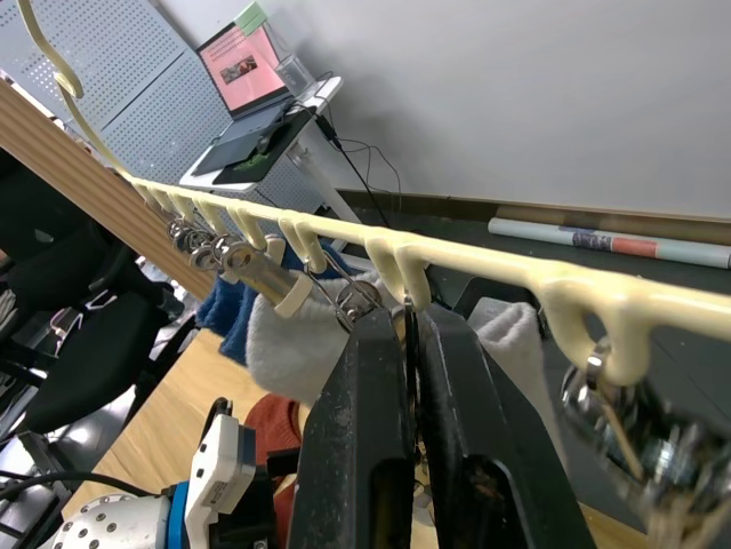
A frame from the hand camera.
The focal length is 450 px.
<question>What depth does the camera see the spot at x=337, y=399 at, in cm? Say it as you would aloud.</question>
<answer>seven centimetres</answer>
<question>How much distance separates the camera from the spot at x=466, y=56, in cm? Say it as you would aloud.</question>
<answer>ninety-two centimetres</answer>
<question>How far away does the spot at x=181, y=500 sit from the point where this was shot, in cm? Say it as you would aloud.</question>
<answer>twenty-seven centimetres</answer>
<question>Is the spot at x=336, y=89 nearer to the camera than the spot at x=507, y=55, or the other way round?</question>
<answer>the spot at x=507, y=55</answer>
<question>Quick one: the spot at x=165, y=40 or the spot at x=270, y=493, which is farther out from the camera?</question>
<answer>the spot at x=165, y=40</answer>
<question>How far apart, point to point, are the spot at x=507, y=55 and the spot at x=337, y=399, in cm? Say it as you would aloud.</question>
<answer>ninety-six centimetres</answer>
